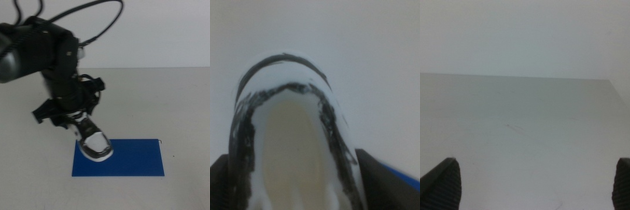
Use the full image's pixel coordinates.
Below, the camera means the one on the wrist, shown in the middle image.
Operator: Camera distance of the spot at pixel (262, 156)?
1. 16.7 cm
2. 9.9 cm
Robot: 2
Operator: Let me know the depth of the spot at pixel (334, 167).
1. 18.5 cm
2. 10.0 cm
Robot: 2
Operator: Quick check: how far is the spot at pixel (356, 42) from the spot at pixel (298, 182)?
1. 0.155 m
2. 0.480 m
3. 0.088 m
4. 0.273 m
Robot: 1
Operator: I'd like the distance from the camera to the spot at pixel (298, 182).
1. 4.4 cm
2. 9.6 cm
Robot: 2
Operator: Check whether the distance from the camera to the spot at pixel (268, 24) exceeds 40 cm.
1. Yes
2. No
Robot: 2
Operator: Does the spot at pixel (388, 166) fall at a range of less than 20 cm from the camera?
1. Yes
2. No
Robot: 2
